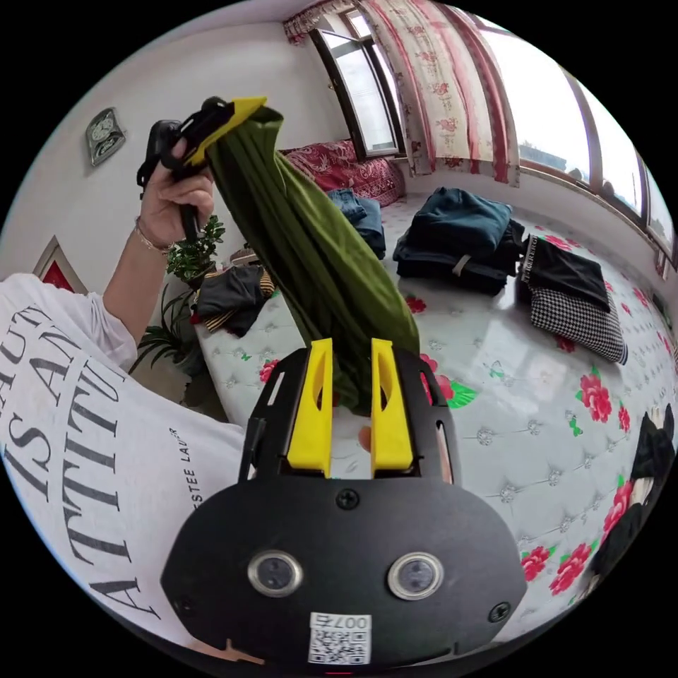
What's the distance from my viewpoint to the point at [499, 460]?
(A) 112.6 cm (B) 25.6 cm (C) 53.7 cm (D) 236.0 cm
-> B
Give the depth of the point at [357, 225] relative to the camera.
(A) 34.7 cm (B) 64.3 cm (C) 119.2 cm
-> B
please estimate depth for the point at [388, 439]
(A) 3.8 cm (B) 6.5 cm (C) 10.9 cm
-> B
